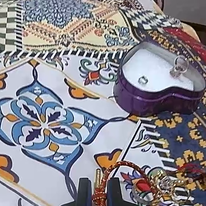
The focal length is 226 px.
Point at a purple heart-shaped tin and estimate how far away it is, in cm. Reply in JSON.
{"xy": [159, 90], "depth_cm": 21.1}
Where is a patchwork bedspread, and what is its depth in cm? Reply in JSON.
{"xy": [34, 126], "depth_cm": 18.3}
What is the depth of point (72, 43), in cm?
27.4
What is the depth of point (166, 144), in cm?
21.0
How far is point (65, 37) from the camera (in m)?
0.279
